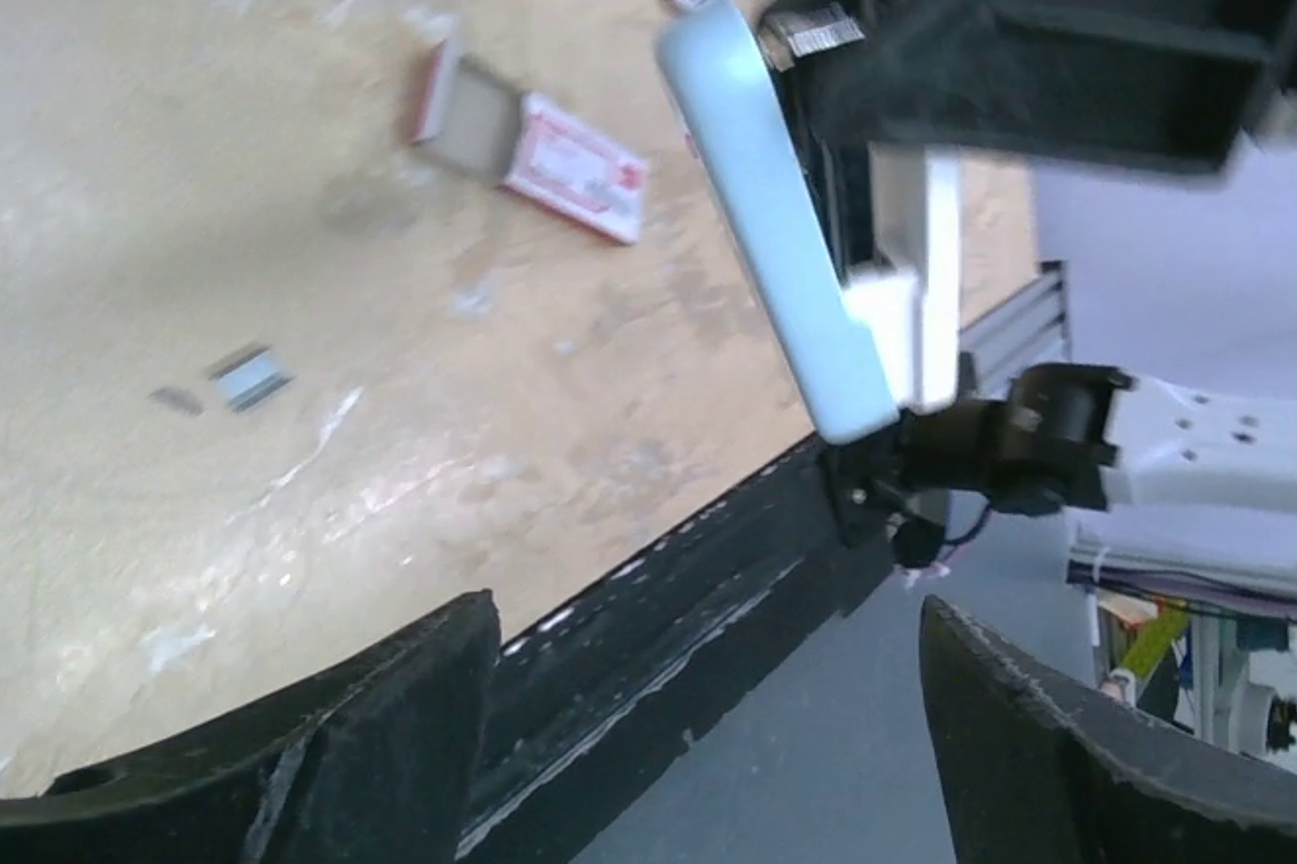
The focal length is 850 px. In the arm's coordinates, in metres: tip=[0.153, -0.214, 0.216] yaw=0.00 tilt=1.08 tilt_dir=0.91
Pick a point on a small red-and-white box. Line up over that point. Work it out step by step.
Small red-and-white box: at (494, 130)
Going straight down, the gripper lands at: (265, 511)
Gap right in the image ≈ 0.086 m
Gap up in the image ≈ 0.146 m
Image right, in the arm's axes = (cos(yaw), sin(yaw)) = (cos(0.00), sin(0.00)) = (1.000, 0.000)
Image up, in the arm's axes = (-sin(yaw), cos(yaw)) = (0.000, 1.000)
Move = gap right * image right + gap up * image up = 0.086 * (1.000, 0.000) + 0.146 * (0.000, 1.000) = (0.086, 0.146) m
New position = tip + move = (0.153, -0.214) + (0.086, 0.146) = (0.239, -0.068) m
Length of the move = sqrt(0.086^2 + 0.146^2) = 0.169 m
Lined up to begin with (within 0.02 m)? 0.169 >= 0.02, so no
